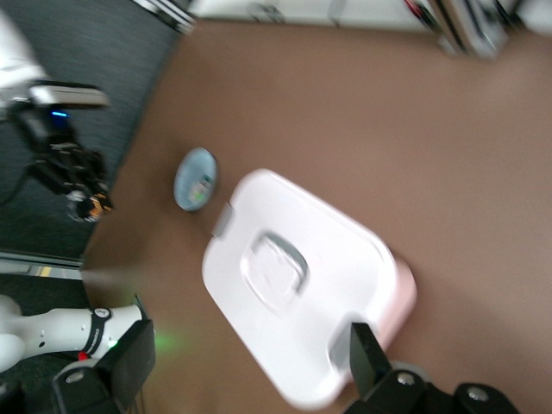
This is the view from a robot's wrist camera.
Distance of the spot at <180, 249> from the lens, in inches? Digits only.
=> 38
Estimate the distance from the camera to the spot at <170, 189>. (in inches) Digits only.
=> 44
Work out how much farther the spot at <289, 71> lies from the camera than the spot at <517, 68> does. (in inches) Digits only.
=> 14
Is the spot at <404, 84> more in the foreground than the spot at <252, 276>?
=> No.
